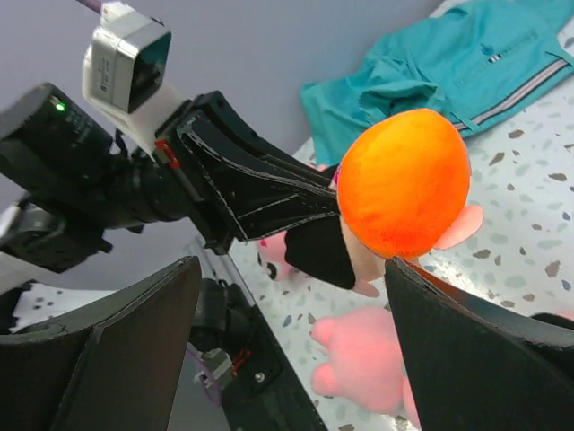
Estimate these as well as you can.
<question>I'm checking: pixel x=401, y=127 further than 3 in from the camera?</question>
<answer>yes</answer>
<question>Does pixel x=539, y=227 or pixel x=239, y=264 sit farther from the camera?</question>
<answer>pixel x=239, y=264</answer>
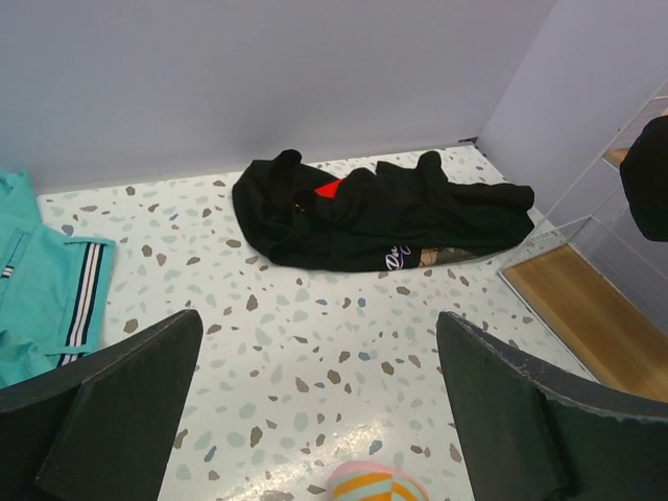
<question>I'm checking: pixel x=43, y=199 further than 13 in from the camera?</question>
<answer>yes</answer>
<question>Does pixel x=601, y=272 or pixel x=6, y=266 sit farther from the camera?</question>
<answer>pixel x=601, y=272</answer>
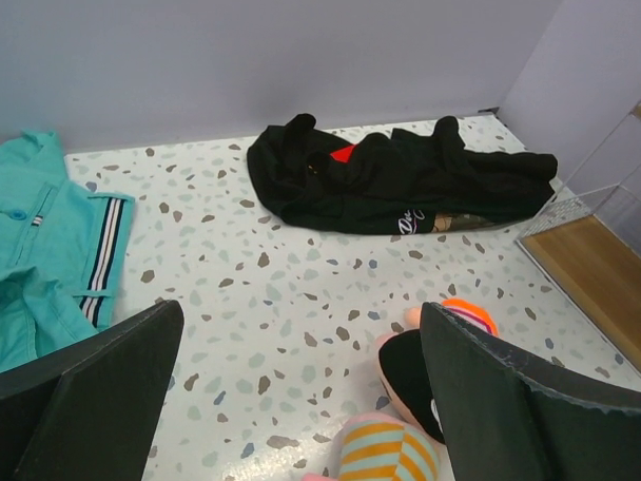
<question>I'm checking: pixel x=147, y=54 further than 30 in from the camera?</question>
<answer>no</answer>
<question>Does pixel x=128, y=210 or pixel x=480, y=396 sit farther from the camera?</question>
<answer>pixel x=128, y=210</answer>
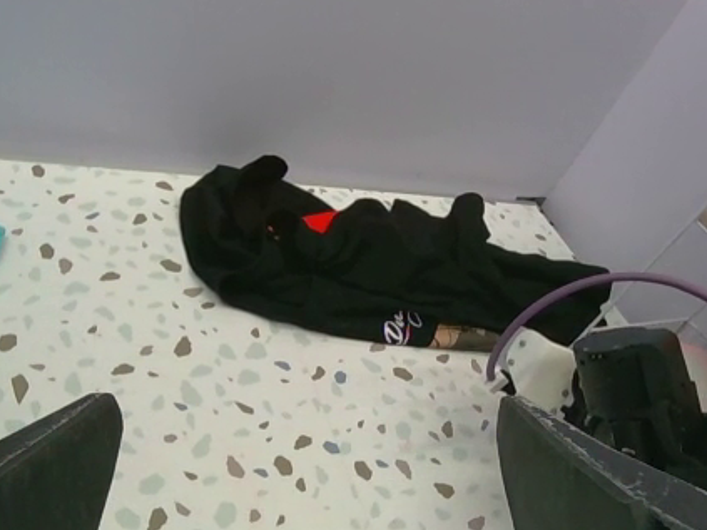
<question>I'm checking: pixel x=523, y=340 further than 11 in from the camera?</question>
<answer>yes</answer>
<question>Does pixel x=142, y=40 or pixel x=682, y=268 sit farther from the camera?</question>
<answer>pixel x=682, y=268</answer>
